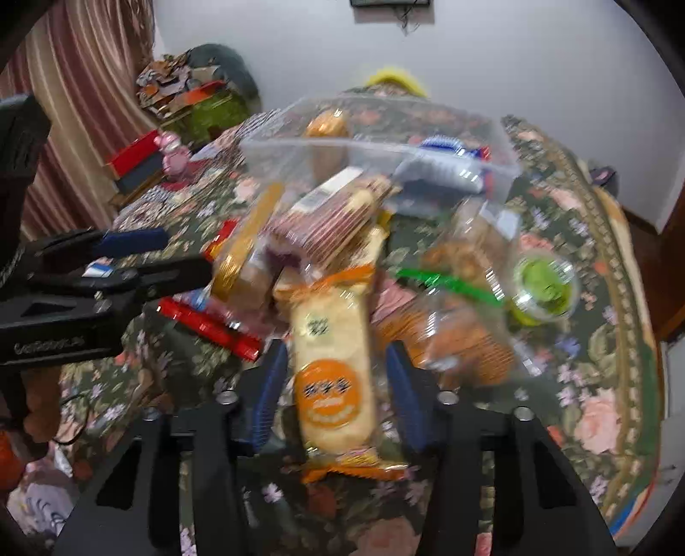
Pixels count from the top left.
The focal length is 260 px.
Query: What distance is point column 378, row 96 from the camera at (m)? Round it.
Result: 0.27 meters
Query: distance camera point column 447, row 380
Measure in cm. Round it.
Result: 11 centimeters
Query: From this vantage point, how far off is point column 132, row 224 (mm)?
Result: 652 millimeters
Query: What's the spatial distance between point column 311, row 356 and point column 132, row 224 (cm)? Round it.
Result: 87 centimeters
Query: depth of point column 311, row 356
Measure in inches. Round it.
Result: 4 inches
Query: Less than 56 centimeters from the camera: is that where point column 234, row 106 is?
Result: no
